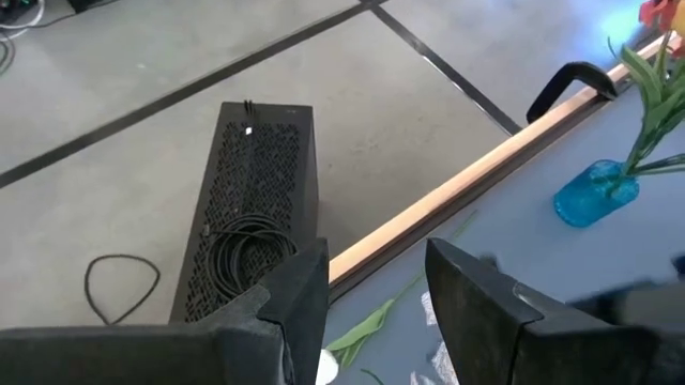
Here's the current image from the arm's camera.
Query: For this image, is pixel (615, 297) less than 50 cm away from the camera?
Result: yes
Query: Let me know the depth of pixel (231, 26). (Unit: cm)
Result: 190.2 cm
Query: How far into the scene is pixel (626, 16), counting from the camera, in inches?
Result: 82.0 in
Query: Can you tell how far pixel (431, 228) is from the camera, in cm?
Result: 48.0 cm
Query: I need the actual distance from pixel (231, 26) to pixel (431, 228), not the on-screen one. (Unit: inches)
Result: 74.2 in
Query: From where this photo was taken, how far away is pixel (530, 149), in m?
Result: 0.545 m
